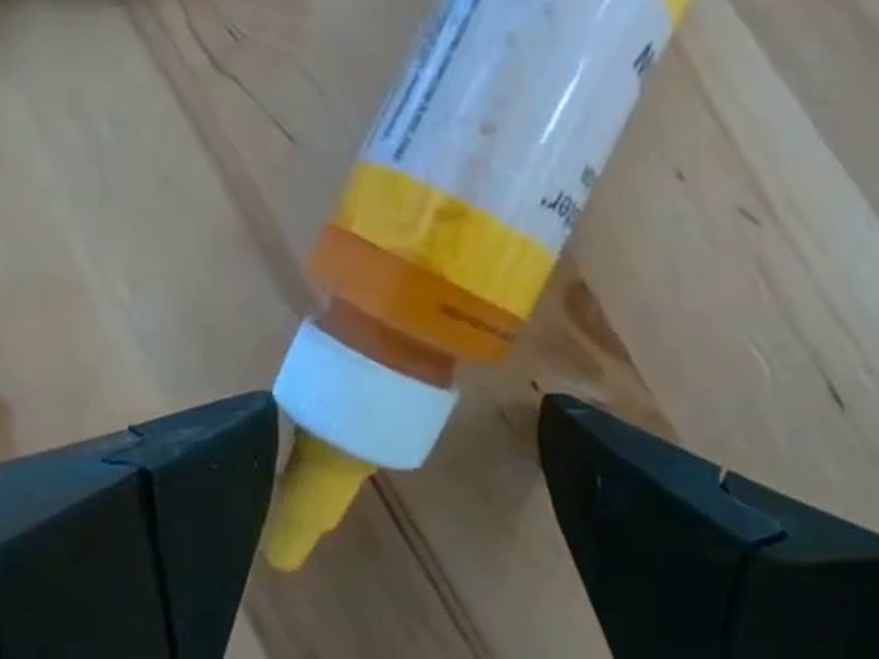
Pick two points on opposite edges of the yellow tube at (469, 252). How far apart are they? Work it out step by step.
Actual span: about 3.2 cm
Edge pixels: (345, 189), (541, 289)
Span in pixels = sqrt((541 - 345)^2 + (289 - 189)^2) = 220 px
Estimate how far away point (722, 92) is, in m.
0.107
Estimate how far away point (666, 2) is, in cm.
8.4
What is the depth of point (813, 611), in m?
0.051
